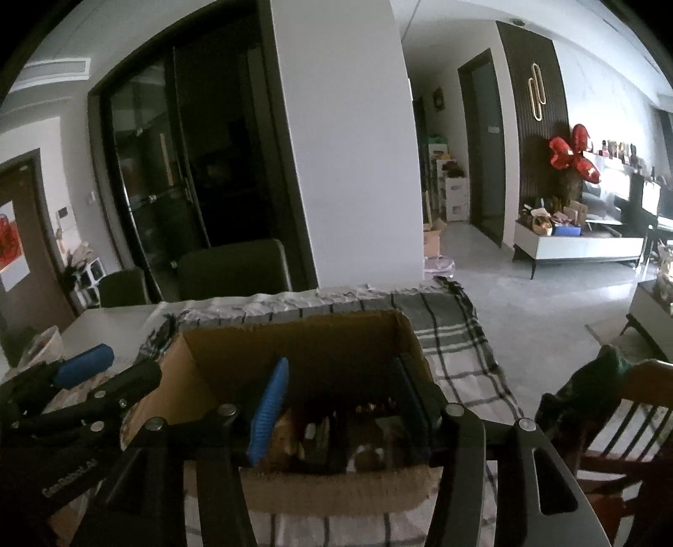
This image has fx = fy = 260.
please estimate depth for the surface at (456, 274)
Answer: Approx. 77.8 inches
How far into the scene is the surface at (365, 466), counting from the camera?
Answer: Approx. 8.6 inches
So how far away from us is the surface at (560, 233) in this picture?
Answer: Approx. 58.1 inches
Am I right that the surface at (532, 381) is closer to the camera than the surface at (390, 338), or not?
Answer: No
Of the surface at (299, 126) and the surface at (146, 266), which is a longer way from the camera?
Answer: The surface at (146, 266)
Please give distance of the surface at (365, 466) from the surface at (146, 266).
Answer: Approx. 80.9 inches
